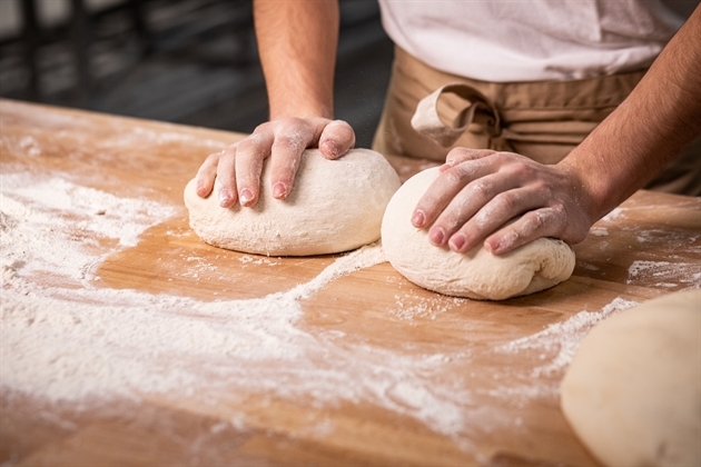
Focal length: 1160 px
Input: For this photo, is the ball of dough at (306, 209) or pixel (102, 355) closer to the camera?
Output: pixel (102, 355)
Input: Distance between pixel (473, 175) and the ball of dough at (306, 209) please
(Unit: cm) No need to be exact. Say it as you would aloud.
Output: seventeen centimetres
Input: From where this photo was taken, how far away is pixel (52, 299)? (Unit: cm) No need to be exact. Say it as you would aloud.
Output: one hundred six centimetres
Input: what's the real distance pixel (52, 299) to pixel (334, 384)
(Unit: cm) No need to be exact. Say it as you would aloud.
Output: twenty-nine centimetres
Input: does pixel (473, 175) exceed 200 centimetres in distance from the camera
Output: no
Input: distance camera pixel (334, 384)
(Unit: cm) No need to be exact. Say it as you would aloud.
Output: ninety-four centimetres
